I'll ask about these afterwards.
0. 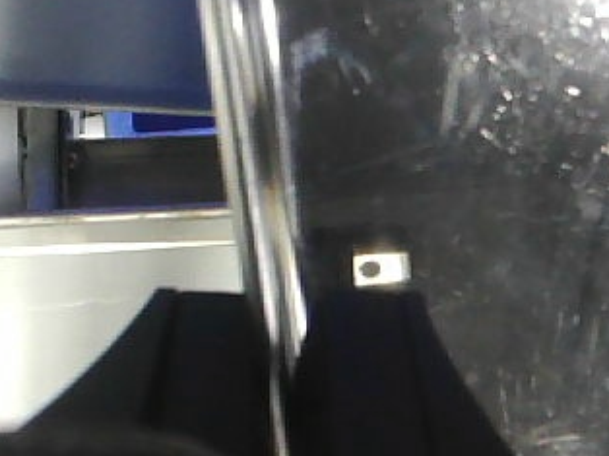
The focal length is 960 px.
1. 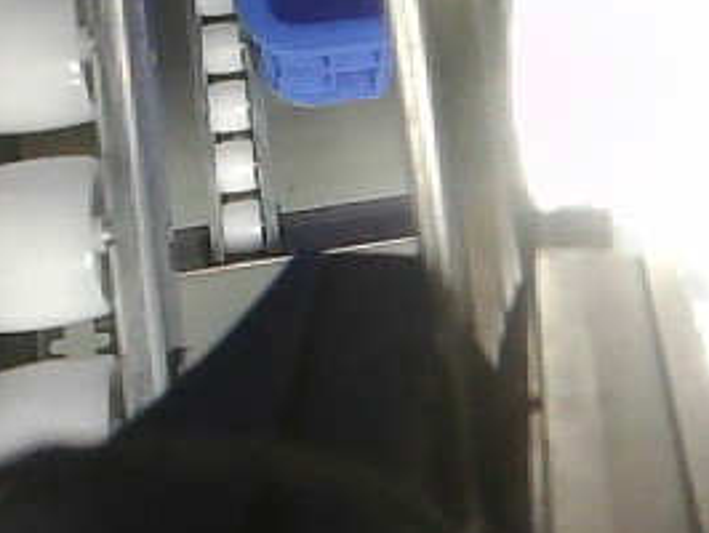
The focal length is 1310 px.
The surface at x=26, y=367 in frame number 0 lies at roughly 283 mm from the camera.
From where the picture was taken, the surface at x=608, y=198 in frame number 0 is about 154 mm away.
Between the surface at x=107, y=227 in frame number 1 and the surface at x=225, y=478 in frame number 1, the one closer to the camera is the surface at x=225, y=478 in frame number 1.
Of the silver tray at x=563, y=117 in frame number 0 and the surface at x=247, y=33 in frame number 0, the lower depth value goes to the surface at x=247, y=33 in frame number 0.
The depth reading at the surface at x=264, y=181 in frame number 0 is 120 mm.
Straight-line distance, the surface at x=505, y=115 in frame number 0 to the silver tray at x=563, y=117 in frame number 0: 10 mm.
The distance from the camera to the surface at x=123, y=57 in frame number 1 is 276 mm.
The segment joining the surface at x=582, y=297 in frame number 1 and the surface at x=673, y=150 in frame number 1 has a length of 41 mm.
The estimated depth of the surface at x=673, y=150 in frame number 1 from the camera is 141 mm.
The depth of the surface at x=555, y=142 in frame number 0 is 148 mm.
